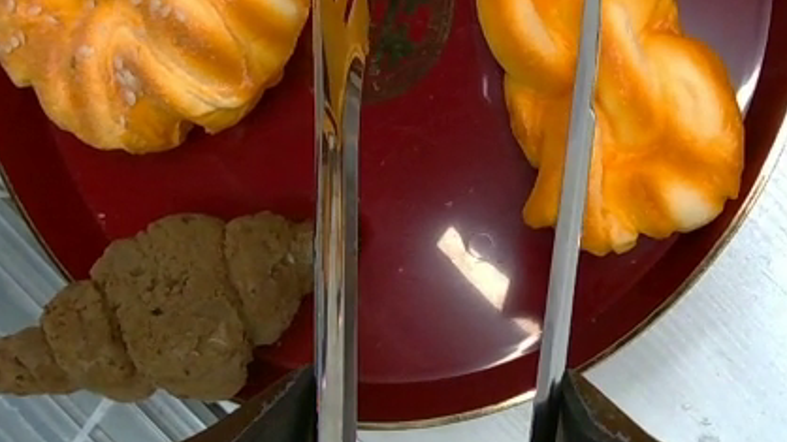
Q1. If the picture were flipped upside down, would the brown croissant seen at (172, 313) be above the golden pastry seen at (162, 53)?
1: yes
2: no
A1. 1: yes

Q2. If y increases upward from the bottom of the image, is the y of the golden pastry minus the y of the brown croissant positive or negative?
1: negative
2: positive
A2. 2: positive

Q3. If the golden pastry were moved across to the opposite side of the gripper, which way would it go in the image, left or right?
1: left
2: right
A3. 2: right

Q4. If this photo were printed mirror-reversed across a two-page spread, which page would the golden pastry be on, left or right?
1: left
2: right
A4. 2: right

